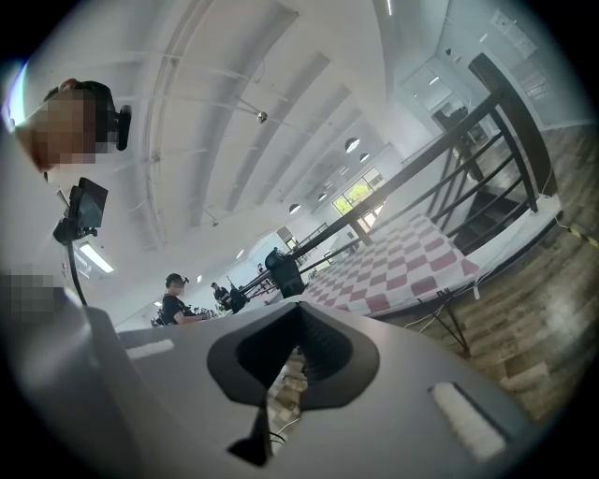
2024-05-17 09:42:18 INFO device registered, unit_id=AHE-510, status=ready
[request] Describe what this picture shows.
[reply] A fisheye view from a gripper shows a large white room with a vaulted ceiling, dark railings, a wood-look floor, a table with a checkered cover and a few people wearing dark headgear.
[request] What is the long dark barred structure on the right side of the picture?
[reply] It is a railing with dark bars.
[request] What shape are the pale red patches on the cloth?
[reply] Roughly square
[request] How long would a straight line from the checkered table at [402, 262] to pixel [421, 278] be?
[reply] Close to 0.18 m.
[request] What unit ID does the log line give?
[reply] AHE-510
